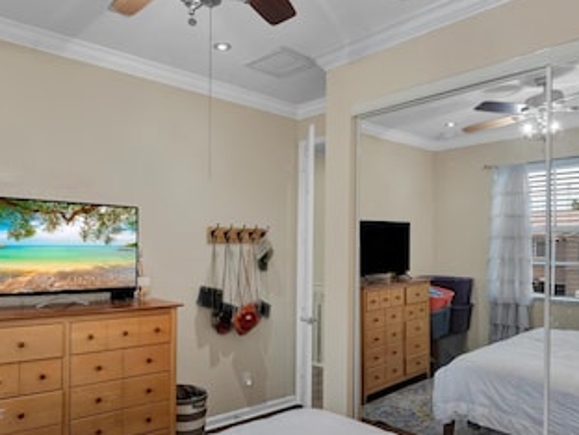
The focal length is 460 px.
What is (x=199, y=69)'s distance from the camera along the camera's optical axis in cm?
347

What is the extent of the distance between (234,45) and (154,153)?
953 mm

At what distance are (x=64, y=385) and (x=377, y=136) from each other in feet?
7.86

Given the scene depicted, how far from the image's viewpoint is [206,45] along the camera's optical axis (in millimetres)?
3067

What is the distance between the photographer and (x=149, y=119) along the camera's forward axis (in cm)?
338

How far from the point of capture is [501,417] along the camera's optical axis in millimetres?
2408

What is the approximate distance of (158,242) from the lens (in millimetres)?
3359

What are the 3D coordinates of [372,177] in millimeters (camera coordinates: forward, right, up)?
(3113, 518, 242)

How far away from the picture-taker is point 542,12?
241 centimetres

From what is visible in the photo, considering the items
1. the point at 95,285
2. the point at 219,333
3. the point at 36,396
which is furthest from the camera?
the point at 219,333

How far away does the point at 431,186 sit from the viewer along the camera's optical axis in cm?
289

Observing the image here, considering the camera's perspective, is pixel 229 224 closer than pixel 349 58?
No

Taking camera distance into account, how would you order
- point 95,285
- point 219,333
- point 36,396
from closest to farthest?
1. point 36,396
2. point 95,285
3. point 219,333

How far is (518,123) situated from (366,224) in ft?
3.31

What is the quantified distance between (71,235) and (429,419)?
7.83 feet

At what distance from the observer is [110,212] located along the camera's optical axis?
2869 millimetres

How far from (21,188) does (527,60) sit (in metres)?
2.85

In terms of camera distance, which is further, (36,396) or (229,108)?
(229,108)

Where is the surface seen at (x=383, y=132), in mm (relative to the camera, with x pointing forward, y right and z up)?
(3082, 577, 520)

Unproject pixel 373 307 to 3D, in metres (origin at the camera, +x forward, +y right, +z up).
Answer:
(3.04, 0.53, -0.60)

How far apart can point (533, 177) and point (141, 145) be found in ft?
8.07

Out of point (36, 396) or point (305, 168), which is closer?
point (36, 396)

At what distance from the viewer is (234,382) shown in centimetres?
373
